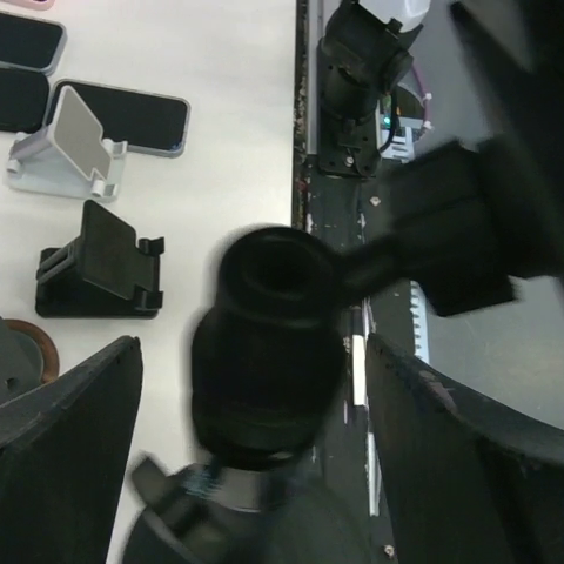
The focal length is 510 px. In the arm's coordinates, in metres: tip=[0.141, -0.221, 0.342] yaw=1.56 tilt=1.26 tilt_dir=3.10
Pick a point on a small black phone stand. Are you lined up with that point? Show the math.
Small black phone stand: at (98, 275)
Going straight down, the gripper lands at: (216, 439)
Gap right in the picture: about -0.100 m
Gap up in the picture: about 0.116 m
Picture right, in the arm's axes = (cos(yaw), sin(yaw)) = (cos(1.56), sin(1.56)) = (0.011, 1.000)
Picture up, in the arm's axes = (-sin(yaw), cos(yaw)) = (-1.000, 0.011)
Move = gap right * picture right + gap up * picture up = -0.100 * (0.011, 1.000) + 0.116 * (-1.000, 0.011) = (-0.117, -0.099) m
Target = tip + move = (0.141, -0.221) + (-0.117, -0.099) = (0.024, -0.320) m
Length of the move = sqrt((-0.117)^2 + (-0.099)^2) = 0.153 m
Lined up (within 0.02 m)? 0.153 >= 0.02, so no
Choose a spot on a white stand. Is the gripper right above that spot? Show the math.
White stand: at (71, 149)
Going straight down, the gripper lands at: (216, 439)
Gap right in the picture: about -0.142 m
Gap up in the picture: about 0.244 m
Picture right, in the arm's axes = (cos(yaw), sin(yaw)) = (cos(1.56), sin(1.56)) = (0.011, 1.000)
Picture up, in the arm's axes = (-sin(yaw), cos(yaw)) = (-1.000, 0.011)
Move = gap right * picture right + gap up * picture up = -0.142 * (0.011, 1.000) + 0.244 * (-1.000, 0.011) = (-0.246, -0.139) m
Target = tip + move = (0.141, -0.221) + (-0.246, -0.139) = (-0.105, -0.360) m
Length of the move = sqrt((-0.246)^2 + (-0.139)^2) = 0.283 m
Lined up (within 0.02 m)? 0.283 >= 0.02, so no
